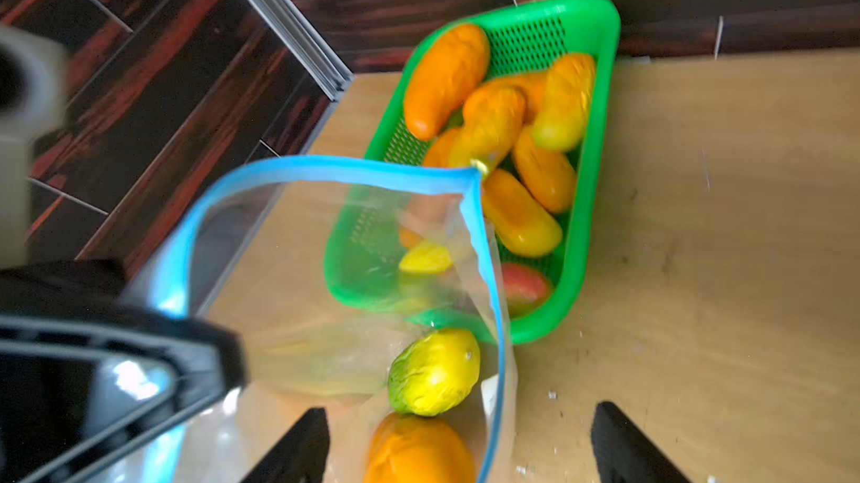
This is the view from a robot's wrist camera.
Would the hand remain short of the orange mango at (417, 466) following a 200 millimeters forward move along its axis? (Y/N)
N
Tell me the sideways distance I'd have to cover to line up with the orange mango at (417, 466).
Left: 2.5 centimeters
